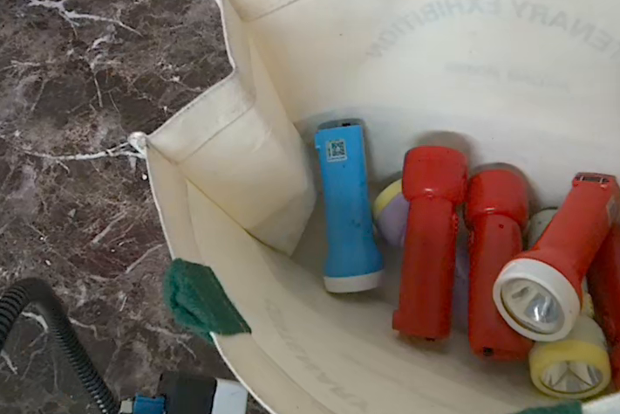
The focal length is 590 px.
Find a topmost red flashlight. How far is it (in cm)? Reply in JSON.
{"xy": [538, 287], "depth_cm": 33.2}
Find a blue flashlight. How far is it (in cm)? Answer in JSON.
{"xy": [340, 138], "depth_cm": 43.0}
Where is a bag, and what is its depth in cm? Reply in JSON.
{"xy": [514, 25], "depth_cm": 34.2}
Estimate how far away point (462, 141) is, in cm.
42.6
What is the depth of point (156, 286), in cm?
52.7
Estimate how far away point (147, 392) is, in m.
0.489
